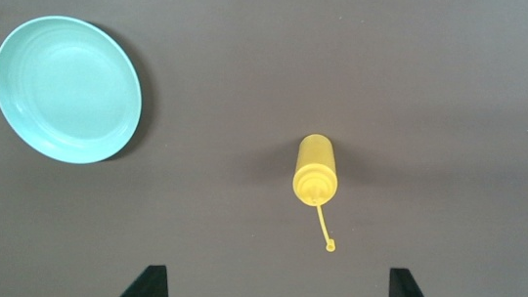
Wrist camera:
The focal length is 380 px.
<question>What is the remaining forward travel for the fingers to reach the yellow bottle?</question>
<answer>232 mm</answer>
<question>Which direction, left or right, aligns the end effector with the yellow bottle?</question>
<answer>right</answer>
